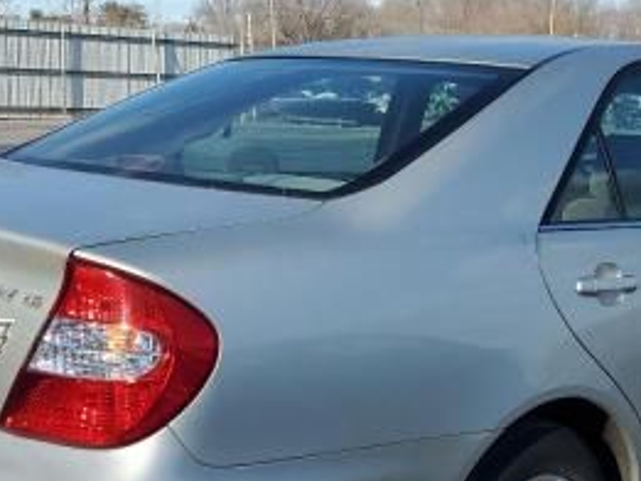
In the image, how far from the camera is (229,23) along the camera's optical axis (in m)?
76.0

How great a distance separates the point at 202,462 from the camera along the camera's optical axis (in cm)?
236

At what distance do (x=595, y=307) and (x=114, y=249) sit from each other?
119 centimetres

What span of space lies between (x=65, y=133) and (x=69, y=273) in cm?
137

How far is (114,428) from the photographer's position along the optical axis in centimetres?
237

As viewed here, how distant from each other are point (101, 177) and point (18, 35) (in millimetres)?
32922

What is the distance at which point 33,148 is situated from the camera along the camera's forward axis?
3.65m

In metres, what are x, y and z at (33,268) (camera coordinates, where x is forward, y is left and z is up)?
(2.51, 0.54, -0.06)

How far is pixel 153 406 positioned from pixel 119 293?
8.5 inches

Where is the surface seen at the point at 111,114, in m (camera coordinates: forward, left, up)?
(3.83, 0.59, 0.36)

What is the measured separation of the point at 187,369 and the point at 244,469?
220 millimetres

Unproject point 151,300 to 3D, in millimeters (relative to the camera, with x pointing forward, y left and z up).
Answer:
(2386, 306, -112)

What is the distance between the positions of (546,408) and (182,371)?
0.98 meters

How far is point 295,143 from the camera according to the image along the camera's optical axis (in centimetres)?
326

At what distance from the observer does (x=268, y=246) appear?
2557 millimetres

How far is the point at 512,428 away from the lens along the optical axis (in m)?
2.88

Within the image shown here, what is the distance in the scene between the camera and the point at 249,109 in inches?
139

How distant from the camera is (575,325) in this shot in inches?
117
